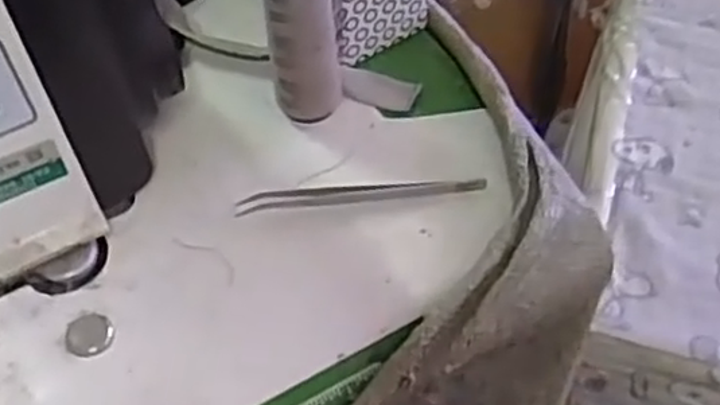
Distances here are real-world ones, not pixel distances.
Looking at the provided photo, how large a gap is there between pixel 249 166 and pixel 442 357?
6.47 inches

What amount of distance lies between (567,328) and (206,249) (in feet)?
0.735

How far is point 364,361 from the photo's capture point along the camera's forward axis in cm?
45.2

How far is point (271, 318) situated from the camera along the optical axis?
0.464 metres

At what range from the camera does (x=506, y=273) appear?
46.3 centimetres

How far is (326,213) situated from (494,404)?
0.194 meters

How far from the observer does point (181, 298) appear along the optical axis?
1.554ft

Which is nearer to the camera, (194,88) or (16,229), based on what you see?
(16,229)

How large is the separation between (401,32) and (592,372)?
0.403 meters

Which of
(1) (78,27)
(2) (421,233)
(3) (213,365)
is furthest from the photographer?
(2) (421,233)

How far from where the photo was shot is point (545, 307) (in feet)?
1.634

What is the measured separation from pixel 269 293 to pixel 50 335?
0.117 metres

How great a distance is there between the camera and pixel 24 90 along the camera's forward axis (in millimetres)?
412

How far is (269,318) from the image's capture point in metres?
0.464

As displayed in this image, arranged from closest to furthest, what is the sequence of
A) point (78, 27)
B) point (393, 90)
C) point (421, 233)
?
point (78, 27) → point (421, 233) → point (393, 90)

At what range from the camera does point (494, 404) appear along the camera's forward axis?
0.597m

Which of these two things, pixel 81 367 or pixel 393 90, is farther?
pixel 393 90

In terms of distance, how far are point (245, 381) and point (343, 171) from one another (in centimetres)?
14.4

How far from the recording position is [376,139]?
21.02 inches

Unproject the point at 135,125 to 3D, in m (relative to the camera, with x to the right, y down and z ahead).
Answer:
(-0.121, -0.041, 0.472)

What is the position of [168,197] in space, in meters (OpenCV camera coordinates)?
(-0.113, -0.003, 0.515)

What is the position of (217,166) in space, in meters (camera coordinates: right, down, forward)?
(-0.086, -0.022, 0.526)

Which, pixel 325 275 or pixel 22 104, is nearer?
pixel 22 104
